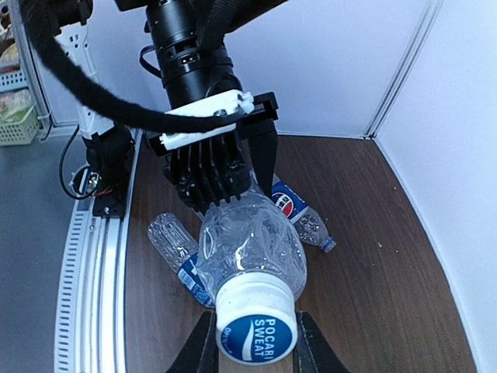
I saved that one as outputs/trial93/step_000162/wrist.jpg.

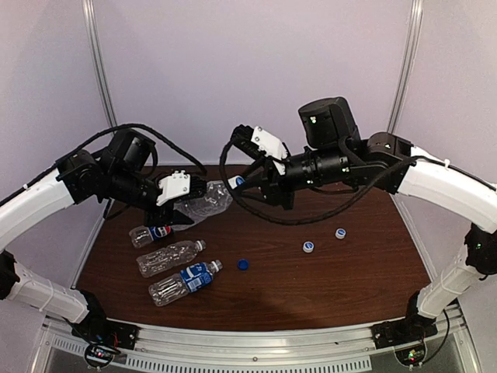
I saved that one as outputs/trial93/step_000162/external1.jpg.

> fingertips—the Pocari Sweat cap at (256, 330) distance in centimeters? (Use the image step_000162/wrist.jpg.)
1.6 centimetres
